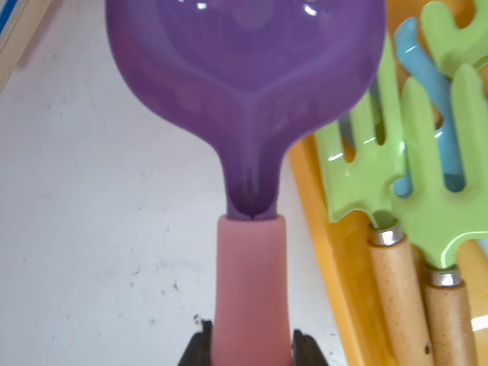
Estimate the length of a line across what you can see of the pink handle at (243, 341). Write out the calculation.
Actual span ≈ 1.8 cm
Endpoints: (212, 341), (290, 341)
Span in pixels = 290 − 212 = 78 px
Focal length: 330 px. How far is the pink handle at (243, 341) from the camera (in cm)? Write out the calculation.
Depth = focal length × actual span / span in pixels = 330 × 1.8 / 78 = 7.6 cm
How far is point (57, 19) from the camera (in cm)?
27.1
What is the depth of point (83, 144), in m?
0.27
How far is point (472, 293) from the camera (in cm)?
19.8
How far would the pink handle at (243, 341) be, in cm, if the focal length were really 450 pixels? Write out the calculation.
Depth = focal length × actual span / span in pixels = 450 × 1.8 / 78 = 10.4 cm
